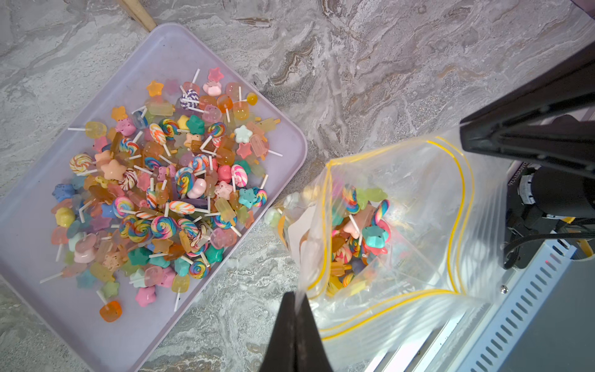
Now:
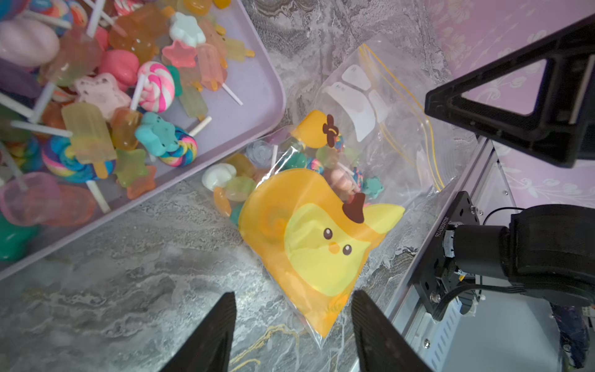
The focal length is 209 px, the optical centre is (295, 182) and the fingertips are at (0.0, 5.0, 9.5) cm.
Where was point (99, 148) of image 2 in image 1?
[229, 213]
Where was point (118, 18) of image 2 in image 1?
[216, 150]
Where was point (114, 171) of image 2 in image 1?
[237, 220]
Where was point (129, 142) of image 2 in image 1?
[238, 205]
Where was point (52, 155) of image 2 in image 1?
[217, 221]
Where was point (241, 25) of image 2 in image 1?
[267, 107]
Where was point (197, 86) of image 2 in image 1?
[255, 162]
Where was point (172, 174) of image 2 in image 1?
[260, 211]
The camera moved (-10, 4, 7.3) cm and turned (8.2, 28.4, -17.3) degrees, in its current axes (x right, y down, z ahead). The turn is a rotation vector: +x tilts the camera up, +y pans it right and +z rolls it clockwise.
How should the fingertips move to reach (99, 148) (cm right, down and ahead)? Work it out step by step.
Same point in image 1: (229, 213)
Lens distortion: small, but non-square pixels can throw off triangulation
Depth ~ 10.4 cm
Right of the camera = (x - centre x) * depth / focal length = (99 - 295) * 10.4 / 209 = -9.8 cm
Down from the camera = (y - centre y) * depth / focal length = (148 - 182) * 10.4 / 209 = -1.7 cm
Offset = (right, down, depth) - fingertips = (-9.8, -1.7, 10.4) - (0.0, 5.0, 9.5) = (-9.8, -6.7, 0.9) cm
Would closing now pinch that exact spot? no
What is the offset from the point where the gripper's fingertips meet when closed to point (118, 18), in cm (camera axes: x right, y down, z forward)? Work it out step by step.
Same point in image 1: (216, 150)
Lens distortion: small
With the camera's turn undone = (216, 150) rotated by (-8.2, -28.4, 17.3) degrees = (77, 124)
Disparity in y = 124 - 18 = 106 px
Pixels from centre = 124 - 182 = -58 px
Depth = (focal length * move down - pixels from centre * move ahead) / disparity = (209 * 4 - (-58) * 7.3) / 106 = (836 - (-423.4)) / 106 = 1259.4 / 106 = 11.9 cm
Right of the camera ~ -10.1 cm
Down from the camera ~ -8.8 cm
Offset = (right, down, depth) - fingertips = (-10.1, -8.8, 11.9) - (0.0, 5.0, 9.5) = (-10.1, -13.8, 2.4) cm
Would closing now pinch that exact spot? no
